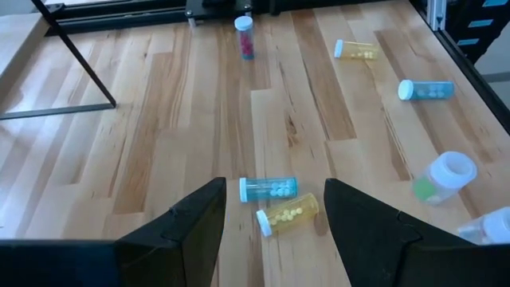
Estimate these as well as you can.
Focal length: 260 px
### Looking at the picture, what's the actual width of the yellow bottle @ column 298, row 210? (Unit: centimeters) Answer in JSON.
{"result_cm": 2.5}

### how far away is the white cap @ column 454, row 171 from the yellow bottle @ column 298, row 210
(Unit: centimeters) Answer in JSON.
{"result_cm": 14.9}

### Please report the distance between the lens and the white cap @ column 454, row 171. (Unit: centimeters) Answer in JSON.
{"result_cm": 23.1}

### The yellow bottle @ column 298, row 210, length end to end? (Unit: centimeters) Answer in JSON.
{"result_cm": 6.3}

